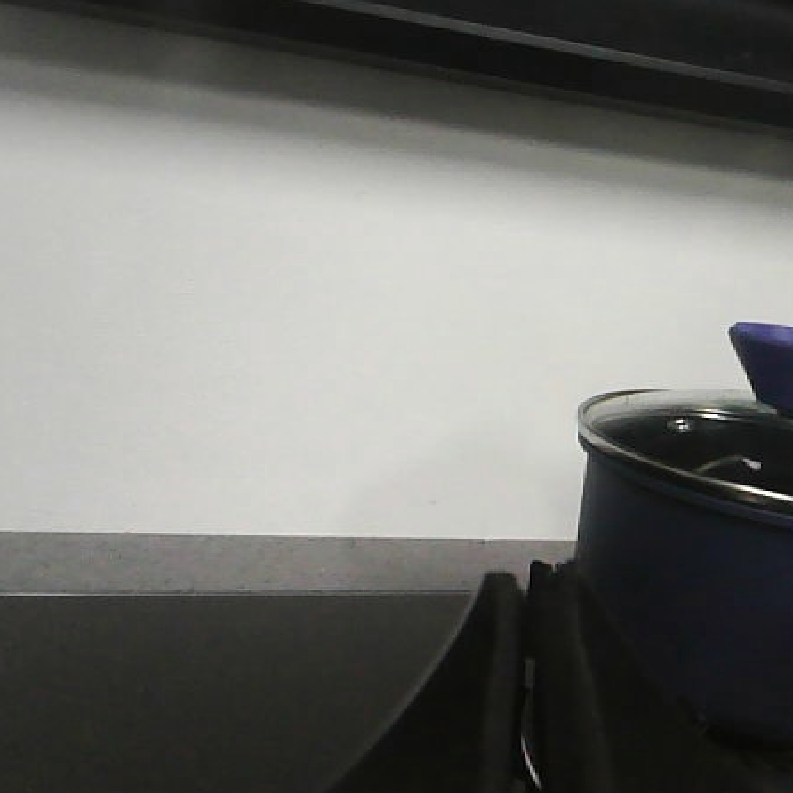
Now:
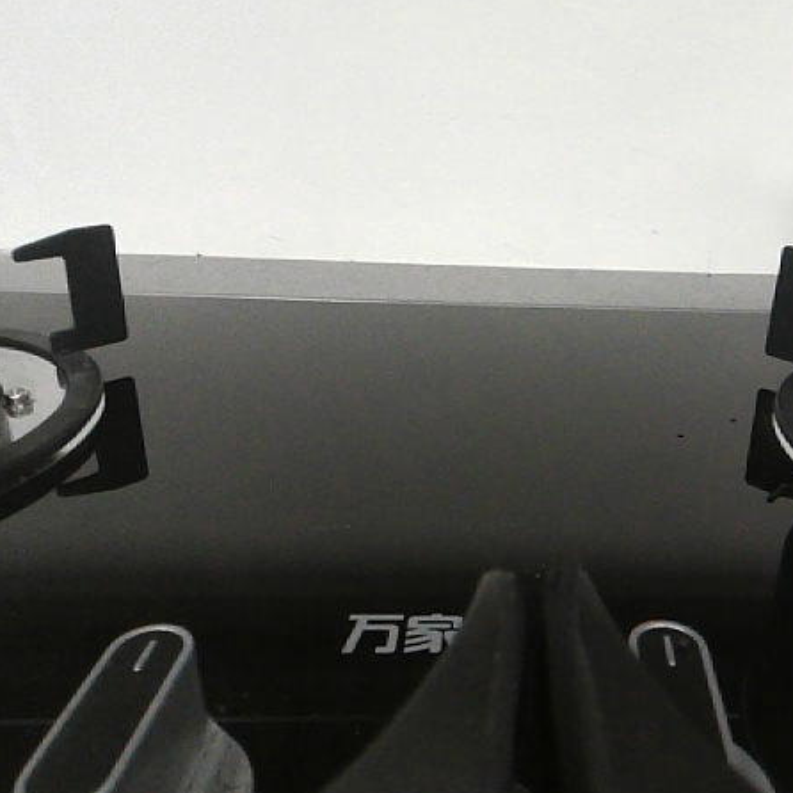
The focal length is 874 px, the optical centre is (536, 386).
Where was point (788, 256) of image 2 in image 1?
[534, 572]
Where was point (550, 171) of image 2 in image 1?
[334, 449]
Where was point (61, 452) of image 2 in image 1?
out of view
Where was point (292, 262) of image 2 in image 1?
[61, 535]
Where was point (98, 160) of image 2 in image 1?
out of view
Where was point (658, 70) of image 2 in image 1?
[435, 366]
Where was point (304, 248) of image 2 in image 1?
[76, 520]
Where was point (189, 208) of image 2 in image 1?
out of view
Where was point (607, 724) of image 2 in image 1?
on the gripper
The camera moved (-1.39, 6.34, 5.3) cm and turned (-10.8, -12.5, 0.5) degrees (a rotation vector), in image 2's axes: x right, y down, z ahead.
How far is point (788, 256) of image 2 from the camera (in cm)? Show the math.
Match in image 1: (534, 572)
Lens distortion: small
With the camera's turn undone = (534, 572) rotated by (10.8, 12.5, -0.5) degrees = (727, 405)
Disparity in y = 405 − 256 = 149 px
Pixels from centre = 405 − 386 = 19 px
Depth = (focal length × move down − pixels from centre × move ahead) / disparity = (874 × 6.34 − 19 × 5.3) / 149 = (5541.16 − 100.7) / 149 = 5440.46 / 149 = 36.5 cm
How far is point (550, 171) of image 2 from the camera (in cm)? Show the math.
Match in image 1: (334, 449)
Lens distortion: small
With the camera's turn undone = (334, 449) rotated by (10.8, 12.5, -0.5) degrees = (528, 284)
Disparity in y = 284 − 171 = 113 px
Pixels from centre = 284 − 386 = -102 px
Depth = (focal length × move down − pixels from centre × move ahead) / disparity = (874 × 6.34 − (-102) × 5.3) / 113 = (5541.16 − (-540.6)) / 113 = 6081.76 / 113 = 53.8 cm
